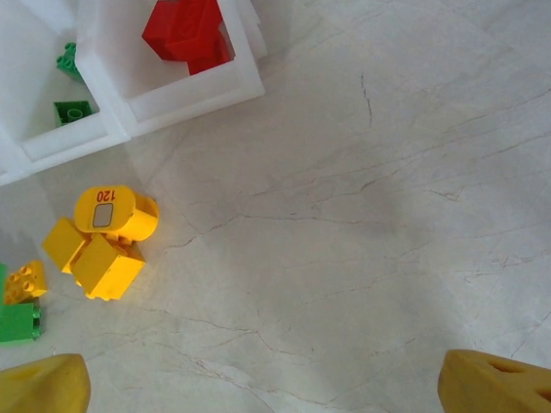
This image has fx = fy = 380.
Question: In image terms, which way, left or right, should the gripper shift to go from the green brick located at x=18, y=327 over to the yellow brick located at x=106, y=267?
[A] right [B] left
Answer: A

Question: With col = int(2 * x / width), which index would the green brick located at x=18, y=327 get, column 0 or column 1?
[A] column 0 [B] column 1
Answer: A

